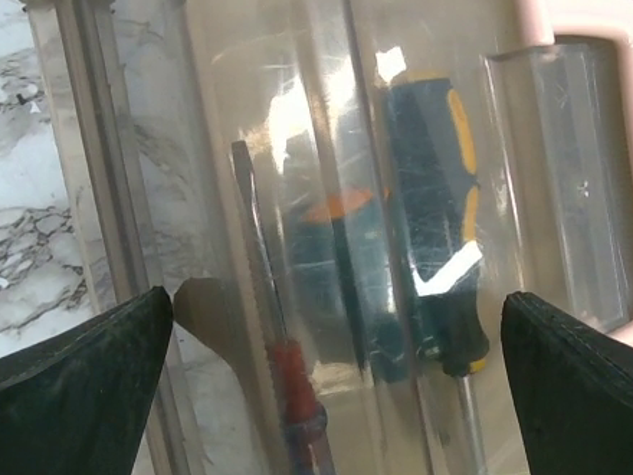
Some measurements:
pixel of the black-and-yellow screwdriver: column 442, row 222
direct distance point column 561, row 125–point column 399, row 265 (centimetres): 6.6
